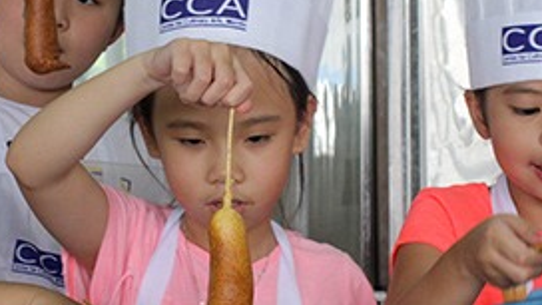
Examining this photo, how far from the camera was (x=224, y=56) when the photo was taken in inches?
52.8

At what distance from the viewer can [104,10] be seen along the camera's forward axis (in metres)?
1.90

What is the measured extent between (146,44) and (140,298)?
0.29 m

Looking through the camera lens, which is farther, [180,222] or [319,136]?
[319,136]

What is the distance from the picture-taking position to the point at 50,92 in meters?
2.01

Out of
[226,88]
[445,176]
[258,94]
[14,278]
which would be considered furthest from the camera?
[445,176]

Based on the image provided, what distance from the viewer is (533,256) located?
1243 mm

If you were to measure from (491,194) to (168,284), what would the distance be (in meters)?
0.42

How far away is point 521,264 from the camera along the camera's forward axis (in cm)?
125

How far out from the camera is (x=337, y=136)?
2.92m

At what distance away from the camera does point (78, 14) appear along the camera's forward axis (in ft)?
6.14

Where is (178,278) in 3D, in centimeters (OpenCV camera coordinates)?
(-11, 15, 169)

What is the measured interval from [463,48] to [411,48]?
91 mm

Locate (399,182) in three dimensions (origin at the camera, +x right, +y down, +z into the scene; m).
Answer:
(0.23, 0.05, 2.60)

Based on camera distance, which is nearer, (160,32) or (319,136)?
(160,32)

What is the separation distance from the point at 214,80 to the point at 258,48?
26 centimetres

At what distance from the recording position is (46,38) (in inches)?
66.8

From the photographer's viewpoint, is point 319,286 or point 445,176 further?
point 445,176

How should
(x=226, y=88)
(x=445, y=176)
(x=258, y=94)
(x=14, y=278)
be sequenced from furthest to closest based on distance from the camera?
1. (x=445, y=176)
2. (x=14, y=278)
3. (x=258, y=94)
4. (x=226, y=88)

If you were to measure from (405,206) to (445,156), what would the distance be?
11 centimetres

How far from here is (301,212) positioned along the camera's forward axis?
2.92 m

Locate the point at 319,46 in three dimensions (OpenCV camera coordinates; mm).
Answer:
(56, -122, 1677)

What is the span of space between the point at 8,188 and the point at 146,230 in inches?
14.6
